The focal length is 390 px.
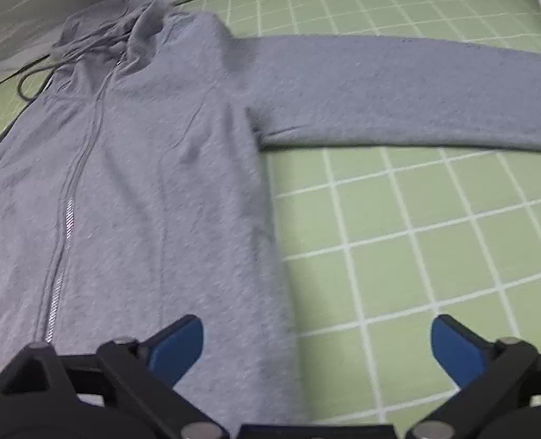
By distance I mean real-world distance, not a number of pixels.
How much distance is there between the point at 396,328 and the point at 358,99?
0.173m

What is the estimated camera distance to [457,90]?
0.260m

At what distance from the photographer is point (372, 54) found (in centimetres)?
30.9

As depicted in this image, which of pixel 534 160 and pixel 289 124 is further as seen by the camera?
pixel 289 124

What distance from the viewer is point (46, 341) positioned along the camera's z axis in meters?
0.224

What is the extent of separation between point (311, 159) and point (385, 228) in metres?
0.073

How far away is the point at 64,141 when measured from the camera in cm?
34.8

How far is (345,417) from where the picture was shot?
0.536 ft

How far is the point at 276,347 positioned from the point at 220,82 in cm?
23.0

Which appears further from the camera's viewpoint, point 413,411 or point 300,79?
point 300,79

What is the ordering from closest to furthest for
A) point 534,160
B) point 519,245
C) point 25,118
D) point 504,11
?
point 519,245 → point 534,160 → point 504,11 → point 25,118

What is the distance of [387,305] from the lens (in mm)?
189

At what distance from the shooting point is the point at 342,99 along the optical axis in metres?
0.283

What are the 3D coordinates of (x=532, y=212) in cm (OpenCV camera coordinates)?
(15.1, -0.5, 19.2)

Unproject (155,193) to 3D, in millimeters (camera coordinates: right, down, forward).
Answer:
(-78, -18, 257)

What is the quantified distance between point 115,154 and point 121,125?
39 mm

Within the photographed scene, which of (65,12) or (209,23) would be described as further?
(65,12)

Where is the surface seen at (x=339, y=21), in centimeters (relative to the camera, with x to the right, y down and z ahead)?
(6.6, -20.2, 36.2)

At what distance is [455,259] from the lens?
19.1cm

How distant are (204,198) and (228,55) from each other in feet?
0.532

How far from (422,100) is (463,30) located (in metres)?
0.125

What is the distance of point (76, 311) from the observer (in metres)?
0.231

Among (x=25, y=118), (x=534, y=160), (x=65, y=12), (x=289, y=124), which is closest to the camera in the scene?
(x=534, y=160)
